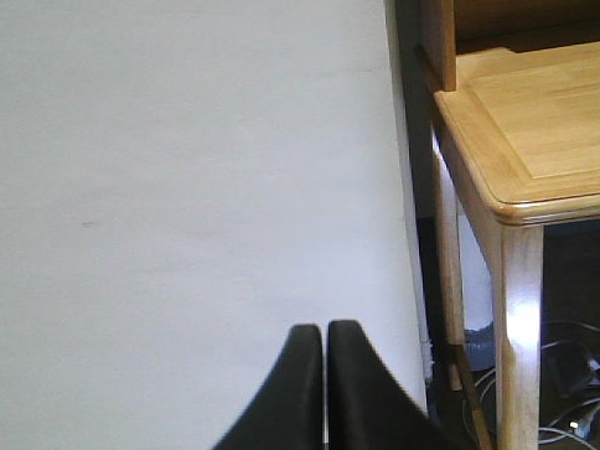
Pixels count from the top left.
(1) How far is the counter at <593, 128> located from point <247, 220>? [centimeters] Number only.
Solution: 46.8
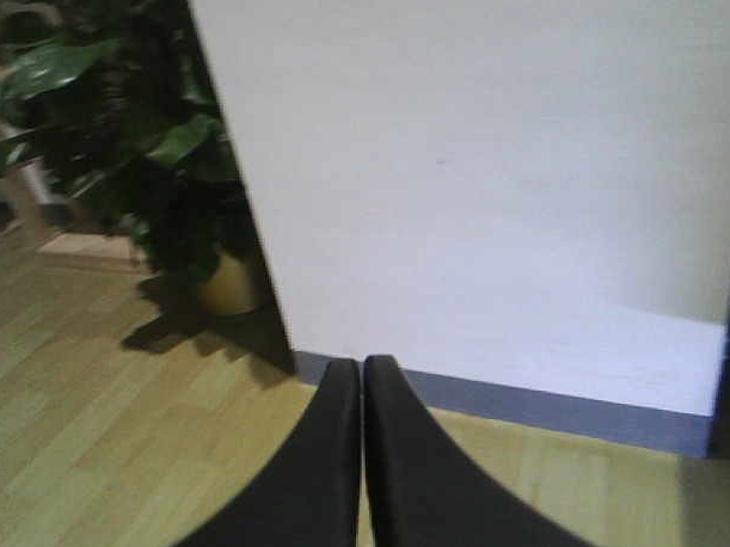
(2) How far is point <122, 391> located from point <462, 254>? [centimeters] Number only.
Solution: 106.9
